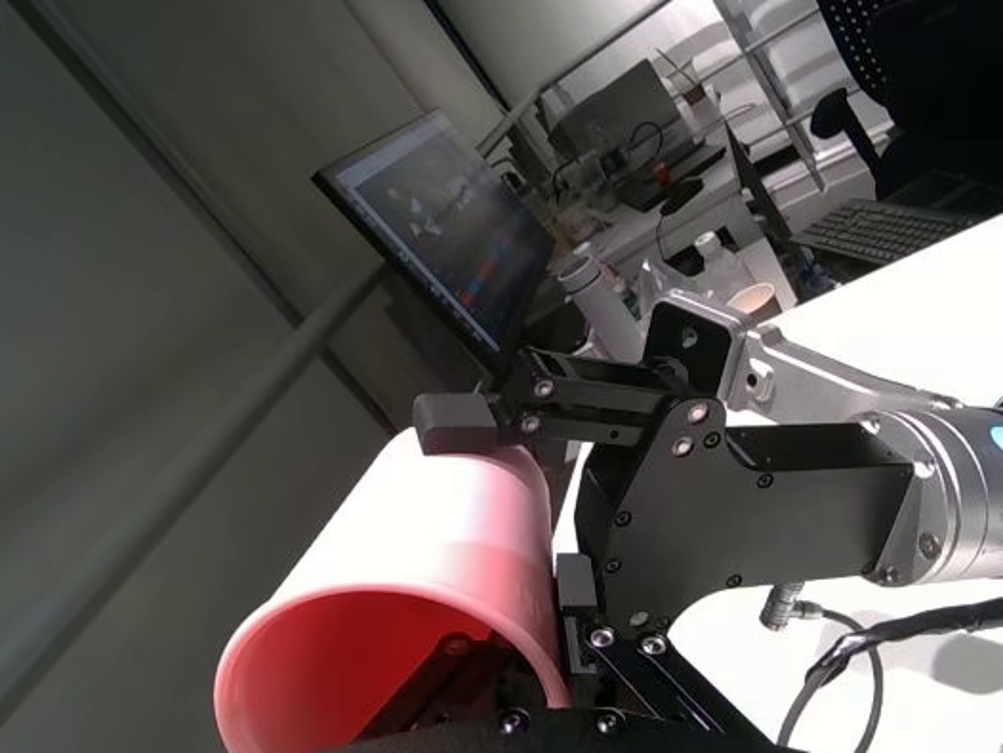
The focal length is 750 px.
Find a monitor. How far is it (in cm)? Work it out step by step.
Location: (449, 243)
Endpoints: (372, 142), (527, 307)
Apparent size = √((527 − 372)² + (307 − 142)²) = 226 px
Actual size ≈ 37.5 cm
Depth = focal length × actual size ÷ apparent size = 750 × 37.5 ÷ 226 = 124.4 cm
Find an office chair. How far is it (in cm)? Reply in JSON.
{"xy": [973, 23], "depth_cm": 162.4}
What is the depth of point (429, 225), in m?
1.17
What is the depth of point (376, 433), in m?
1.47
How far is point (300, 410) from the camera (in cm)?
131.5
